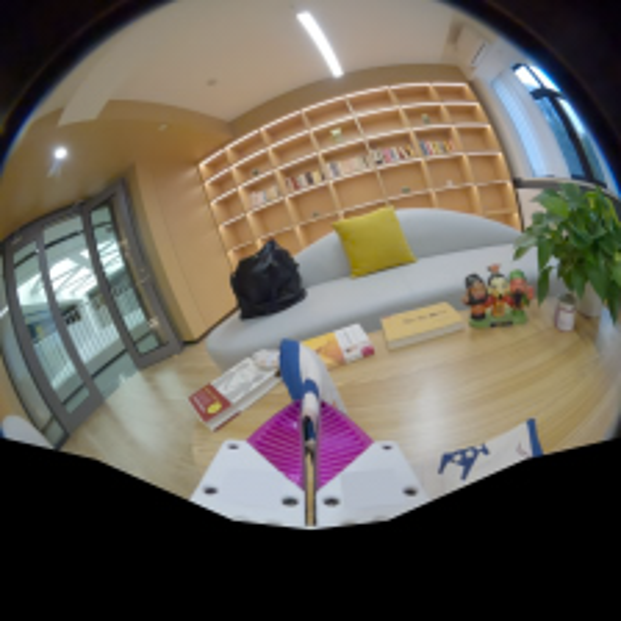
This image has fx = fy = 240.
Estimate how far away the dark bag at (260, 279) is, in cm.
125.8
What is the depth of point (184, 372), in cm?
190.4
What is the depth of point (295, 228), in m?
2.923
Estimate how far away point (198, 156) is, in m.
2.510
